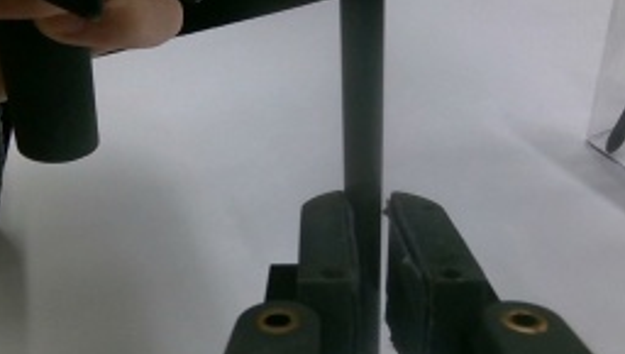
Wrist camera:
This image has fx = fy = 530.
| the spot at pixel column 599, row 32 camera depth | 364 millimetres. |
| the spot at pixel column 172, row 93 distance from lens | 389 millimetres. |
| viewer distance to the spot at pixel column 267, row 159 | 304 millimetres. |
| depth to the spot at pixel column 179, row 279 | 239 millimetres. |
